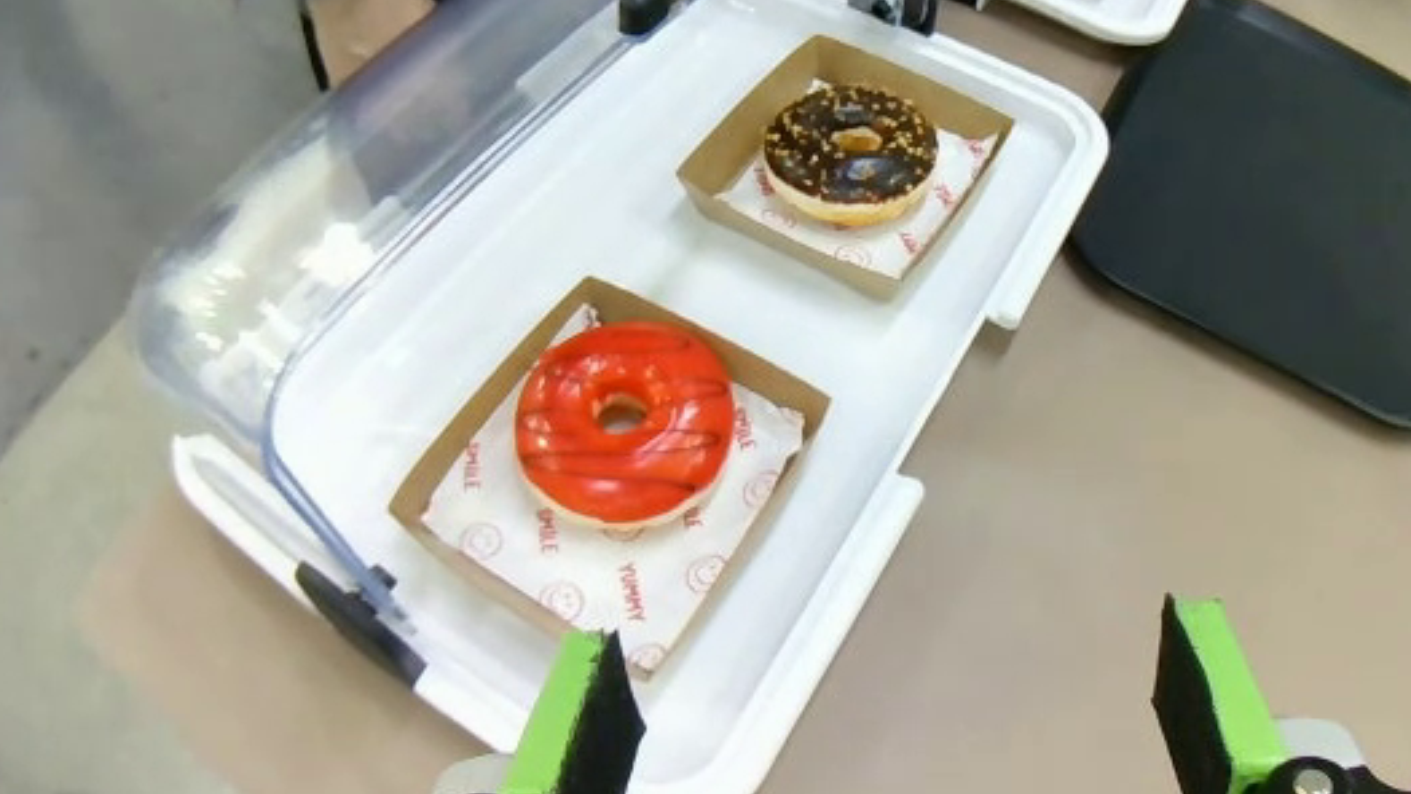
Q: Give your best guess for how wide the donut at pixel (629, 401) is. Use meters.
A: 0.090 meters.
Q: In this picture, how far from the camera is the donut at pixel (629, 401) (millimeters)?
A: 400 millimeters.
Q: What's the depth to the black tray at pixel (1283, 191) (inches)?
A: 22.4 inches.
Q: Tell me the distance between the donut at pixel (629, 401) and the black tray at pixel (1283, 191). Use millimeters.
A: 424 millimeters.
